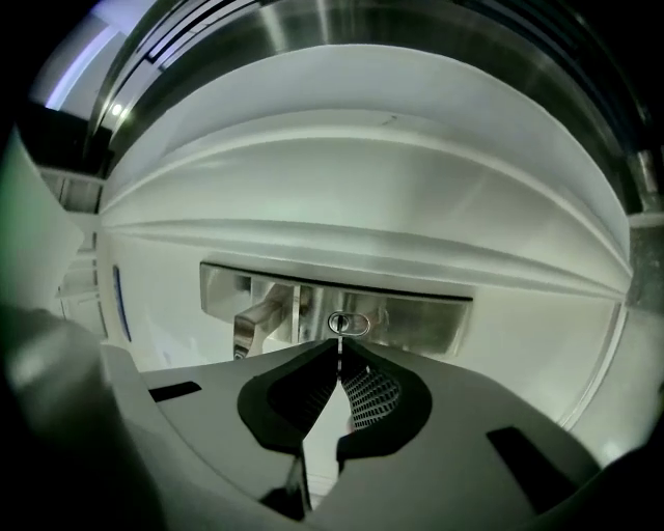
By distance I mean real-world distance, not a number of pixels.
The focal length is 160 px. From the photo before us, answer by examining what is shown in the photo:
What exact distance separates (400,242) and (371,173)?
54 millimetres

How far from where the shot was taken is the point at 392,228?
10.8 centimetres

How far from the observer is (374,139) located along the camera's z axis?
0.294ft

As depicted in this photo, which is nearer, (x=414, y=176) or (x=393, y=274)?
(x=414, y=176)

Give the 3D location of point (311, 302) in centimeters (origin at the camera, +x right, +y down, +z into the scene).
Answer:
(-2.2, 3.7, 14.6)

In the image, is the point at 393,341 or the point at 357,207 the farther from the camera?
the point at 393,341

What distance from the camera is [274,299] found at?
0.151 m

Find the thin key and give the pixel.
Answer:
(339, 345)

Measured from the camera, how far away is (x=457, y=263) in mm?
110

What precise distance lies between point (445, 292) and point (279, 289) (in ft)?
0.523

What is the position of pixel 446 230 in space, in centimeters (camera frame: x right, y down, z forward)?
(8.3, -2.5, 10.1)

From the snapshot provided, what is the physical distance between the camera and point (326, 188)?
0.348 ft

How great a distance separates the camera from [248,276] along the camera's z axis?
0.522 ft

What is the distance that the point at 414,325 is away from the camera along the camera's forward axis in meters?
0.133

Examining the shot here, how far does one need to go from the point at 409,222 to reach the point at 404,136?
61 millimetres

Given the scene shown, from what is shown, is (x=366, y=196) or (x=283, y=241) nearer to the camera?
(x=366, y=196)

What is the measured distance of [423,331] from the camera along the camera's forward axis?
5.22 inches

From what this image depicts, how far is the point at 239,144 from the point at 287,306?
158mm
